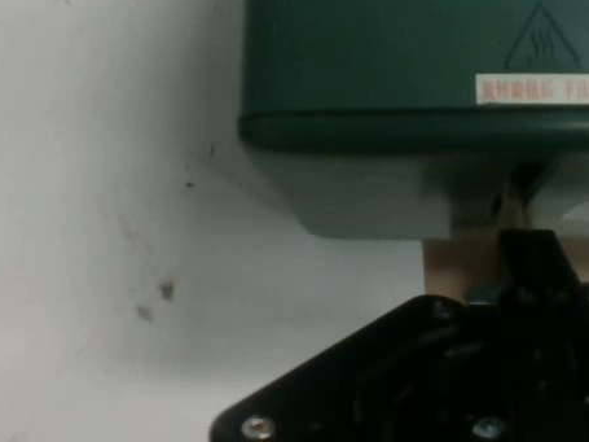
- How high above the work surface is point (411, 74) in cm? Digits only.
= 16.3
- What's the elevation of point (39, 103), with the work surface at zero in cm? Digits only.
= 0.0
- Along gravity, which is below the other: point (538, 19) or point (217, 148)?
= point (217, 148)
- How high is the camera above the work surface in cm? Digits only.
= 31.4
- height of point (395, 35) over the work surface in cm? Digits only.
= 16.4
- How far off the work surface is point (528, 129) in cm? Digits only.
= 16.1
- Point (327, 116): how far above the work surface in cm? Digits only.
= 16.1
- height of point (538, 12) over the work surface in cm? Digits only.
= 16.4
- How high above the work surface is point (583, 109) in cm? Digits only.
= 16.3
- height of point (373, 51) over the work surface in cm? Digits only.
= 16.3
